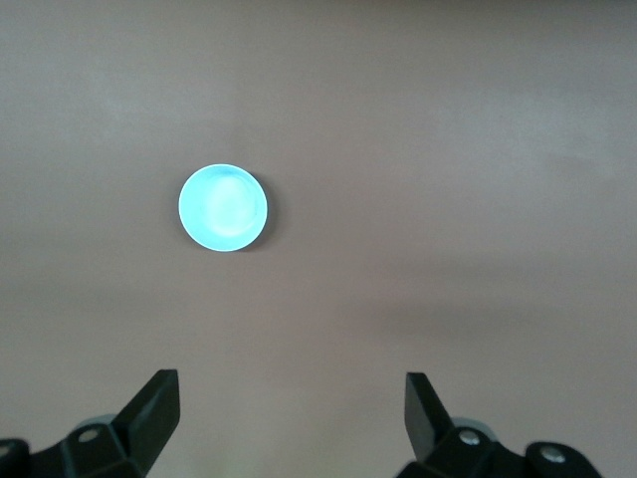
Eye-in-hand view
### I need to know if the blue bowl seen at (222, 207) is closer than 23 centimetres to the camera. Return a boolean.
False

### Is the spot at (480, 54) less than 20 centimetres from the camera? Return a boolean.
False

### Let me know the depth of the spot at (301, 459). In centimeters, please.
64.2

### What is the depth value of the spot at (198, 41)? In centimeters, please.
52.5

### Quick one: depth of the spot at (476, 57)? In centimeters, please.
54.4

### Compute the depth of the spot at (535, 169) in camera coordinates. In centimeters, please.
57.5

